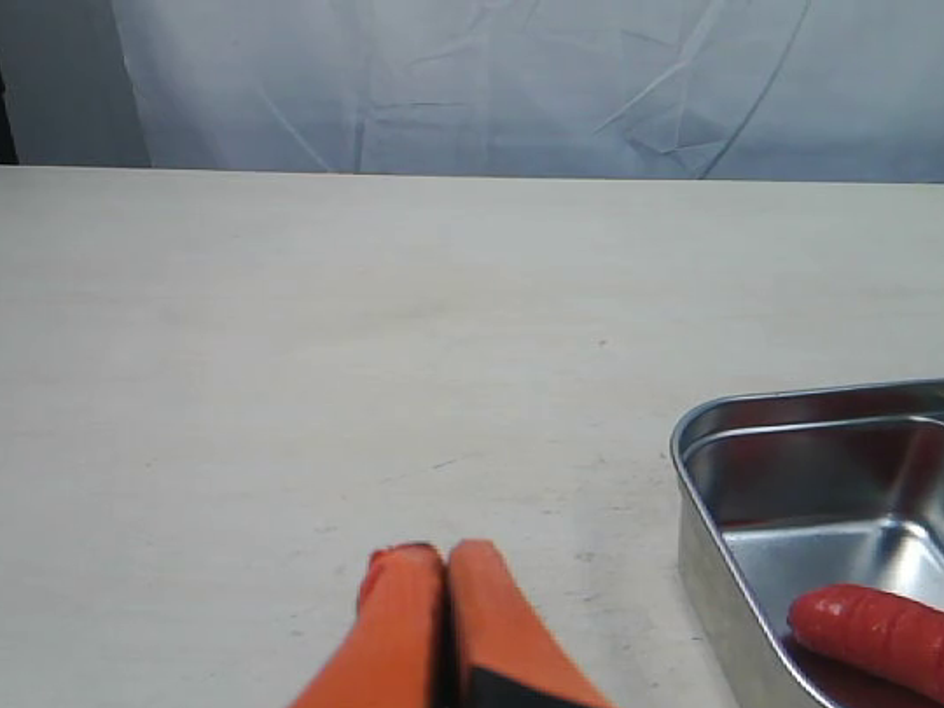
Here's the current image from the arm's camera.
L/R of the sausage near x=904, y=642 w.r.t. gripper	right
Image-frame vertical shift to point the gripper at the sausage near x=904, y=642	down
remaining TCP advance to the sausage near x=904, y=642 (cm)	13.5
